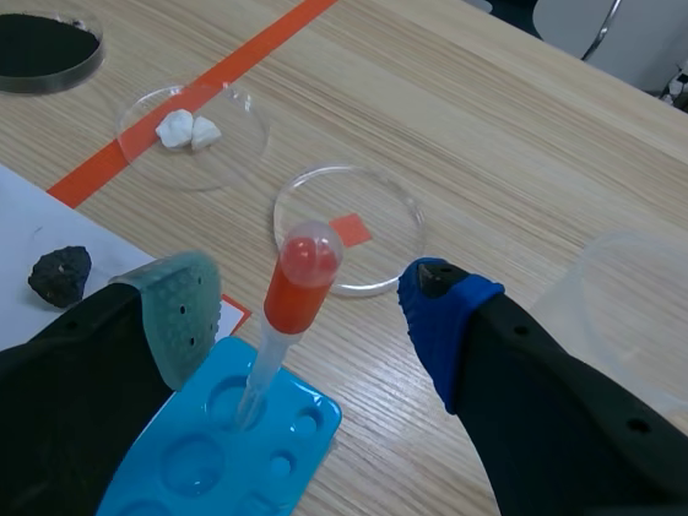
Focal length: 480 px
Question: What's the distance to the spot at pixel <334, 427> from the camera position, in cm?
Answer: About 15.9 centimeters

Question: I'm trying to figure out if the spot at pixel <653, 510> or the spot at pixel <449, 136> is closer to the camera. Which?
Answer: The spot at pixel <653, 510>

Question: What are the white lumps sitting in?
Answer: The white lumps are sitting in a clear, shallow round dish.

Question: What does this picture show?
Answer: It shows a gripper positioned around a dropper of red-orange liquid on a wood-grain table with several clear dishes and small samples.

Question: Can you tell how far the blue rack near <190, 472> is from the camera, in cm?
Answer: About 14.5 centimeters

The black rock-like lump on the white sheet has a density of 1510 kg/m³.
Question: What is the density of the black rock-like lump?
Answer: Its density is 1510 kg/m³.

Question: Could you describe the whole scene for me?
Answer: Two dark gripper fingers, one with a teal tip and one with a blue tip, reach over a light wood-grain table. Between them, a plastic dropper holding red-orange liquid stands in a bright blue holder with round holes. Around it are clear round dishes, one with white lumps and one with a dark material, plus a dark rock-like lump on a white sheet and strips of orange-red tape.

